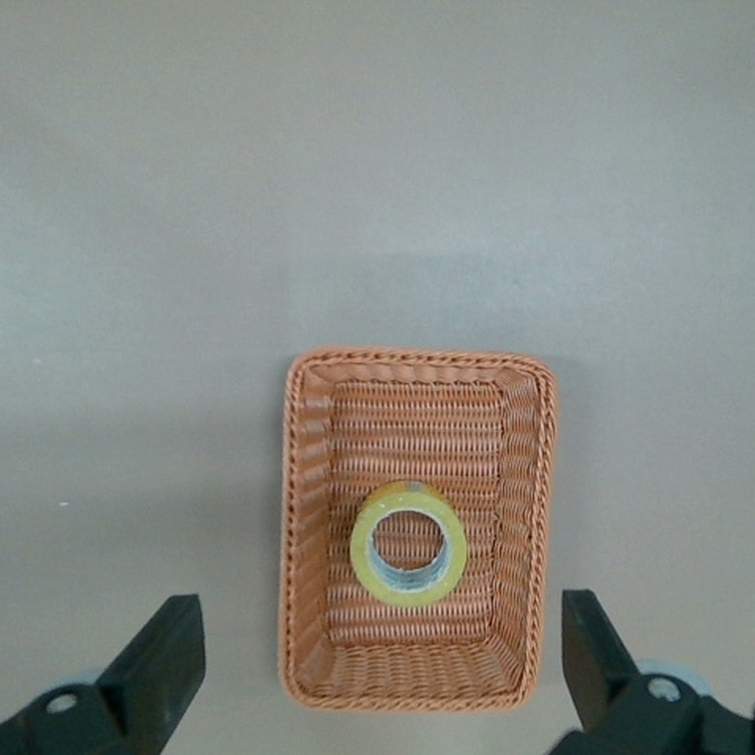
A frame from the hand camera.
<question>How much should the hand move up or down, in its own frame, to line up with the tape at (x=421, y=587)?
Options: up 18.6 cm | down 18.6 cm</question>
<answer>down 18.6 cm</answer>
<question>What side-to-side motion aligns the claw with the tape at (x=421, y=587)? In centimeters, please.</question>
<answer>Right 1.3 cm</answer>
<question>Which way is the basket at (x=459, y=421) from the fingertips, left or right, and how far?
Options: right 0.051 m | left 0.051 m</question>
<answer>right 0.051 m</answer>
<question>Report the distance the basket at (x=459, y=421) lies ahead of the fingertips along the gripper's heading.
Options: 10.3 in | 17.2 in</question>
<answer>17.2 in</answer>
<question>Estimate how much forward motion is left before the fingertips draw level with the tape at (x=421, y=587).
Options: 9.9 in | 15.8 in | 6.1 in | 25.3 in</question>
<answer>15.8 in</answer>
